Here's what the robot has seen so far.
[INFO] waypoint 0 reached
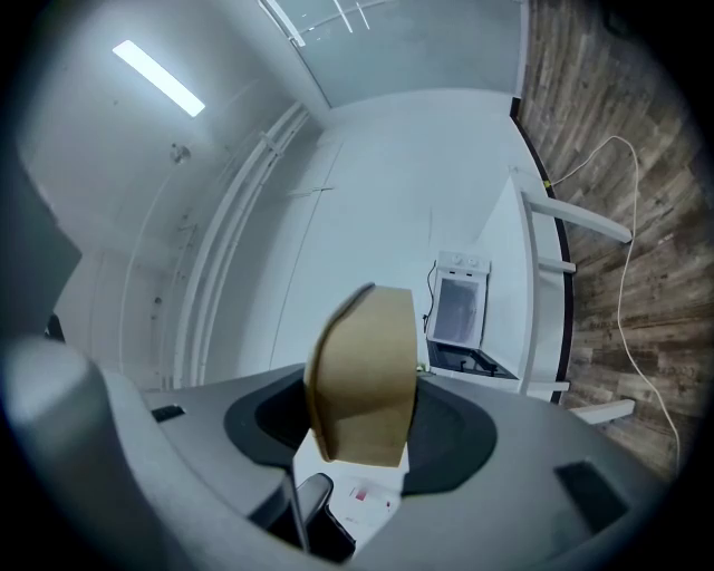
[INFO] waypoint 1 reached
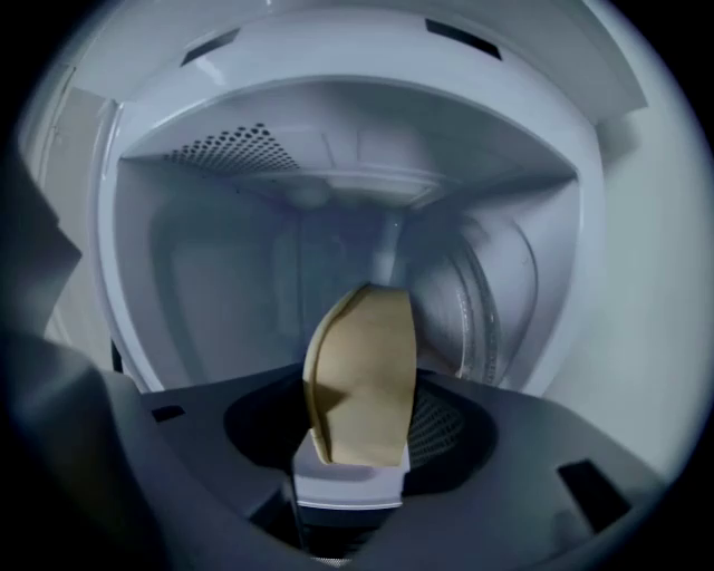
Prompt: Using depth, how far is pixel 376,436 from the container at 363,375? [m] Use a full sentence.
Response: distance from pixel 376,436 to the container at 363,375 is roughly 0.04 m

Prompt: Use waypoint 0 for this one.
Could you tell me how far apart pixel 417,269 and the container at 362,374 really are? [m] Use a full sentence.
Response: In the real scene, pixel 417,269 and the container at 362,374 are separated by 1.18 m, point to point.

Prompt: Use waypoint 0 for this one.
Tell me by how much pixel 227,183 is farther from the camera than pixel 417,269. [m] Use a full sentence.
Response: The front-to-back separation from pixel 417,269 back to pixel 227,183 is 0.53 m.

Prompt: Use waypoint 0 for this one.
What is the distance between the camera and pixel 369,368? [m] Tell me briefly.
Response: Looking through the camera, pixel 369,368 is about 0.08 m away.

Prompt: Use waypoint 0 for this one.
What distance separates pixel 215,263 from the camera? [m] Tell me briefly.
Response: The scene depth at pixel 215,263 is 1.38 m.

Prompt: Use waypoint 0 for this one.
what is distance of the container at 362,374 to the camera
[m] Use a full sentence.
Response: The z-distance from the camera to the container at 362,374 is 0.08 m.

